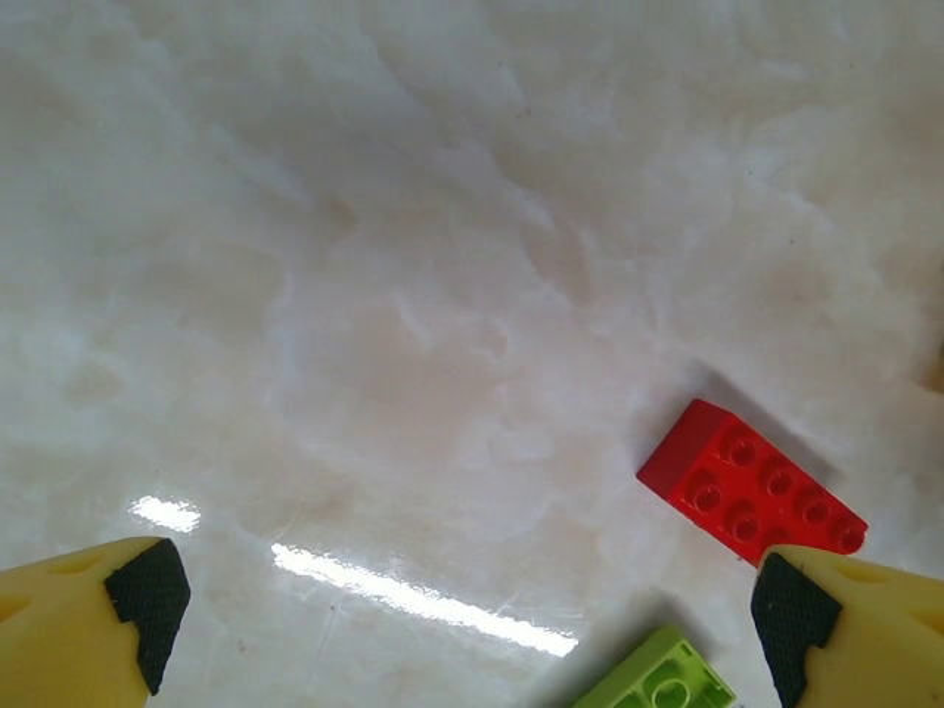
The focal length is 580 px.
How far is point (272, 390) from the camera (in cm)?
16.0
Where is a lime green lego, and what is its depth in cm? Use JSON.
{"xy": [664, 674], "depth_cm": 18.3}
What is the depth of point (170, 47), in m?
0.143
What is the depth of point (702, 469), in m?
0.164
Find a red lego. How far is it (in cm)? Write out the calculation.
Position in the image: (713, 468)
Endpoints: (723, 542), (786, 460)
Size in the image = sqrt((786 - 723)**2 + (542 - 460)**2) = 103 px
True size ~ 3.0 cm
Depth = focal length * true size / size in the image = 580 * 3.0 / 103 = 16.9 cm
